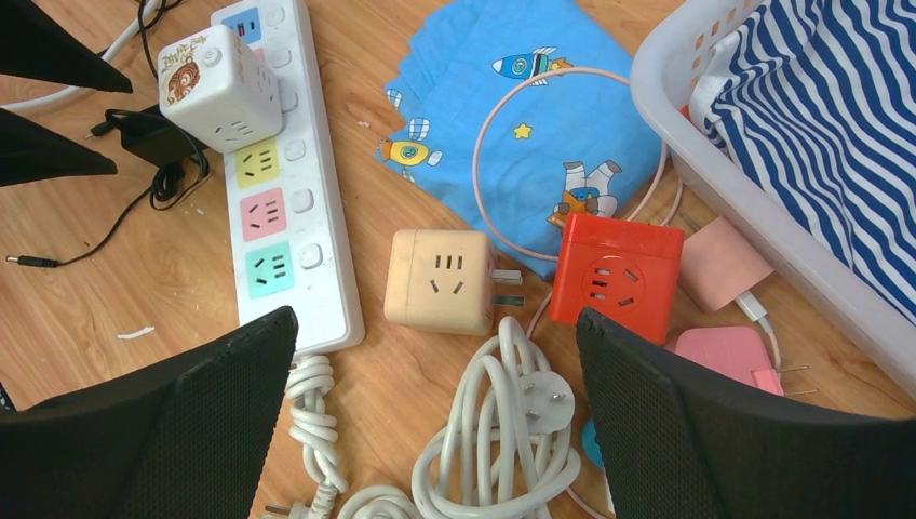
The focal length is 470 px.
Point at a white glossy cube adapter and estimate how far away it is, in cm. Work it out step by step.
Position in the image: (217, 81)
Edges: (164, 115), (270, 69)
Size in pixels = √((270 - 164)² + (115 - 69)²) = 116 px
Real size ≈ 7.8 cm
Depth = focal length · real size / size in pixels = 470 · 7.8 / 116 = 31.6 cm
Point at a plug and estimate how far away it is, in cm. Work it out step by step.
Position in the image: (443, 260)
Edges: (387, 279), (492, 283)
Size in pixels = √((492 - 387)² + (283 - 279)²) = 105 px
Real size ≈ 6.0 cm
Depth = focal length · real size / size in pixels = 470 · 6.0 / 105 = 26.9 cm
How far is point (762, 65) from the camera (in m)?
0.241
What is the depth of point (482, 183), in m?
0.308
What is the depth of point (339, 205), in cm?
33.7
